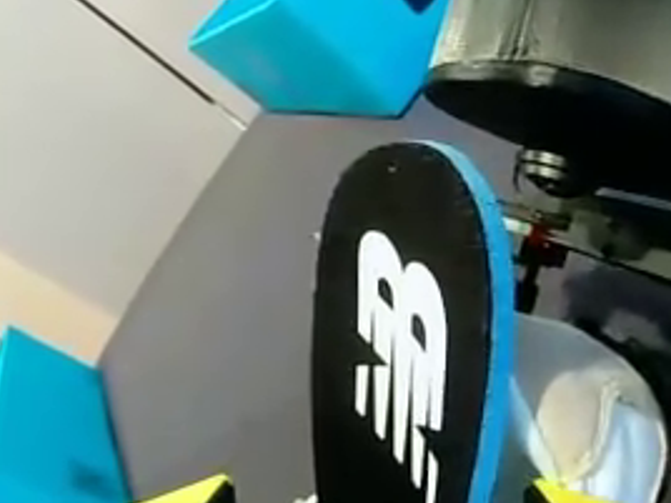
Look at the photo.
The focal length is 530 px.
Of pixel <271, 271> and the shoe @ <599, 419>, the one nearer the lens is the shoe @ <599, 419>.
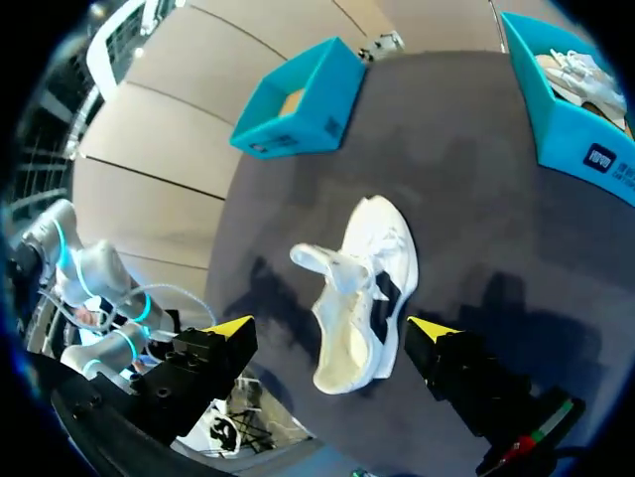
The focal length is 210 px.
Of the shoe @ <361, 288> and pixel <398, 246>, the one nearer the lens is the shoe @ <361, 288>.
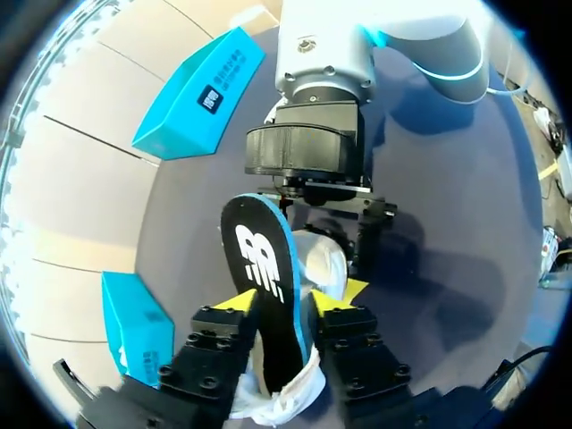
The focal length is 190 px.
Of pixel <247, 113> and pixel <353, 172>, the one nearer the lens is pixel <353, 172>.
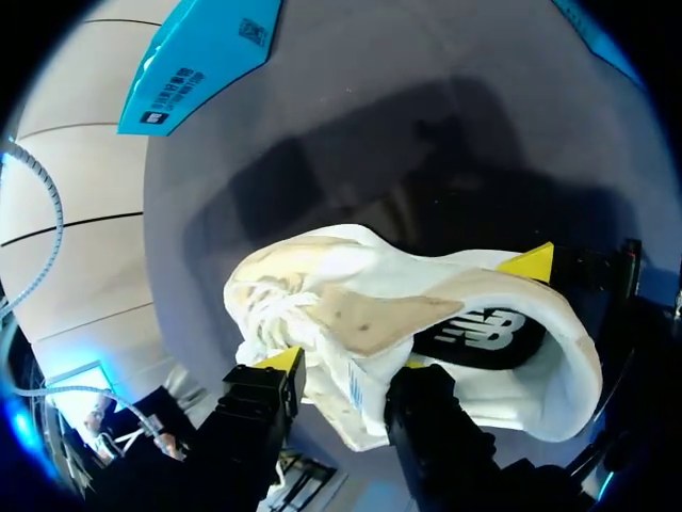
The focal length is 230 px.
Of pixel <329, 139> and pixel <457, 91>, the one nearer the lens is pixel <457, 91>.
